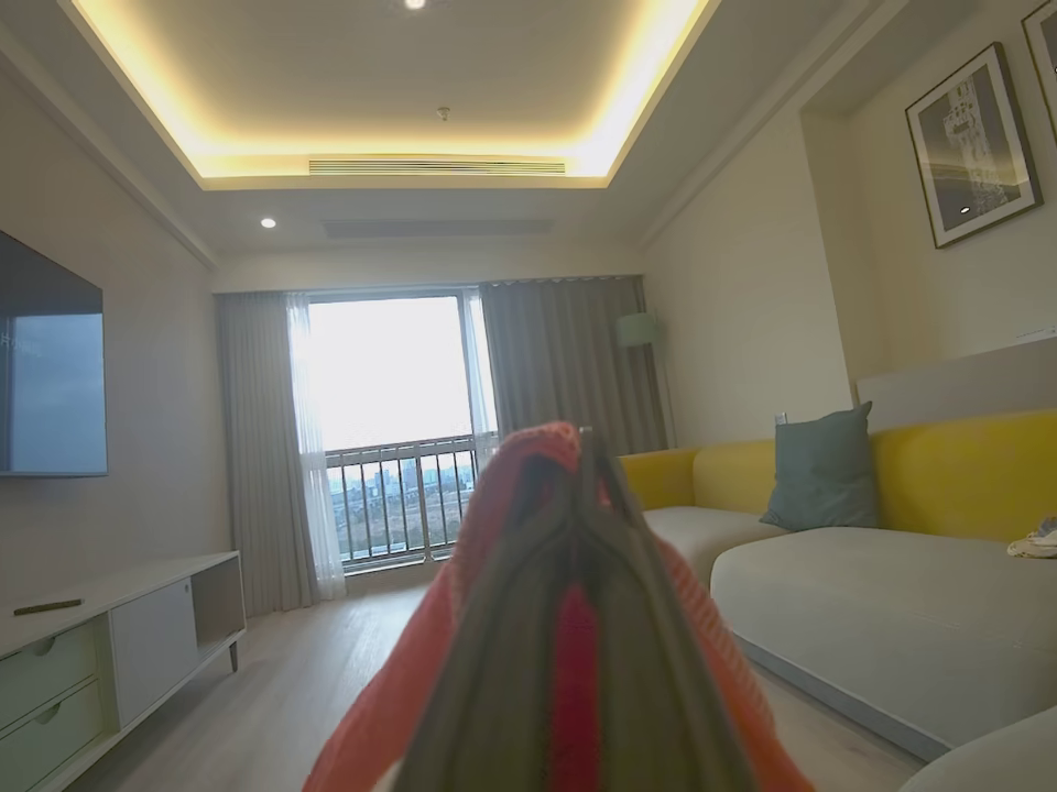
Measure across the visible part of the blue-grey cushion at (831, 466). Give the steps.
Real span ≈ 36.4 cm
Edge pixels: (775, 469), (873, 464)
Span in the image = √((873 − 775)² + (469 − 464)²) = 98 px
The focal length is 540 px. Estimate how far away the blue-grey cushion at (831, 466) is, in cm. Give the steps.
Distance = focal length × real span ÷ span in the image = 540 × 36.4 ÷ 98 = 200.6 cm
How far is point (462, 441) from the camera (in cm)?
360.5
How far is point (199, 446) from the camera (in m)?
2.764
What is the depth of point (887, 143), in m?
2.327
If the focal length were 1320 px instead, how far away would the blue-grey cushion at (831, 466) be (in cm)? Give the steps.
Distance = focal length × real span ÷ span in the image = 1320 × 36.4 ÷ 98 = 490.3 cm
